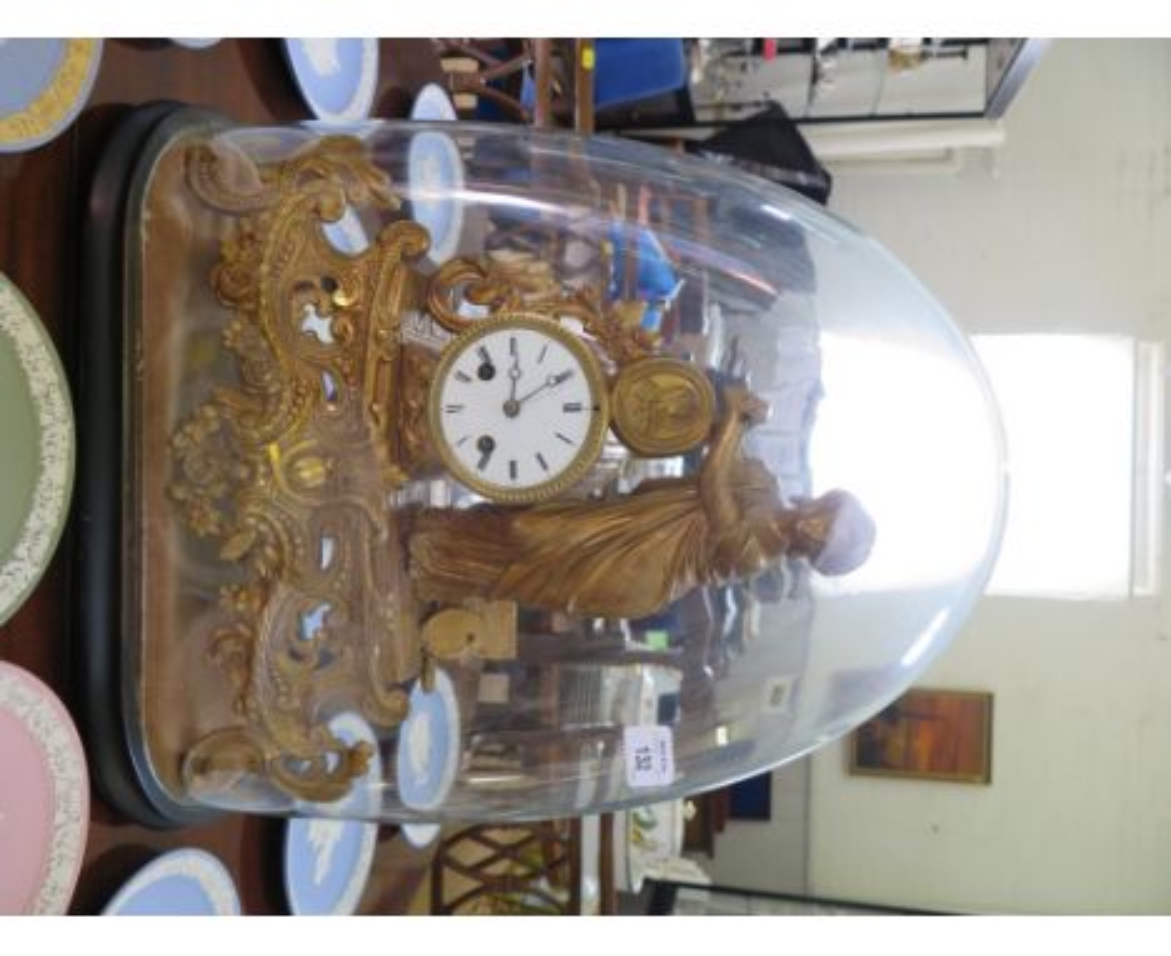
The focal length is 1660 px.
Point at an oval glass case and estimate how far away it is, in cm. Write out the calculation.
Pixel: (519, 471)
Edges: (91, 471), (999, 494)
Span in pixels = sqrt((999 - 91)^2 + (494 - 471)^2) = 908 px
True span: about 44.4 cm
Distance = focal length * true span / span in pixels = 1660 * 44.4 / 908 = 81.2 cm
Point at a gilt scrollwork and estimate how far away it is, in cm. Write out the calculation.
Pixel: (304, 464)
Edges: (304, 153), (304, 794)
Span in pixels = 794 - 153 = 641 px
True span: about 31.2 cm
Distance = focal length * true span / span in pixels = 1660 * 31.2 / 641 = 80.8 cm
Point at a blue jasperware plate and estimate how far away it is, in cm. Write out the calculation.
Pixel: (334, 839)
Edges: (314, 914), (366, 724)
Span in pixels = sqrt((366 - 314)^2 + (914 - 724)^2) = 197 px
True span: about 12.9 cm
Distance = focal length * true span / span in pixels = 1660 * 12.9 / 197 = 108.7 cm
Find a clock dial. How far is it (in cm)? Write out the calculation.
Pixel: (519, 409)
Edges: (509, 319), (526, 499)
Span in pixels = sqrt((526 - 509)^2 + (499 - 319)^2) = 181 px
True span: about 8.5 cm
Distance = focal length * true span / span in pixels = 1660 * 8.5 / 181 = 78.0 cm
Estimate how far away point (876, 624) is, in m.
0.839
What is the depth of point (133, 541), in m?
0.805
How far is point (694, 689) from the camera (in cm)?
83.5
